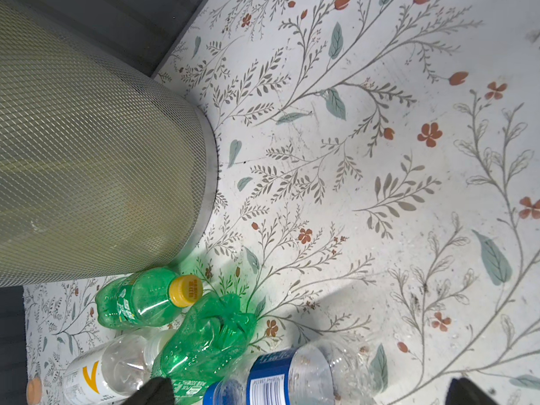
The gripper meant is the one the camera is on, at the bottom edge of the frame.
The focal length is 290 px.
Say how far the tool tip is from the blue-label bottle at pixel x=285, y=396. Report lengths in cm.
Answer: 11.6 centimetres
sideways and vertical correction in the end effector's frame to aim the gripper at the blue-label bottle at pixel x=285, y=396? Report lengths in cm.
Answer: 1.5 centimetres left, 9.5 centimetres down
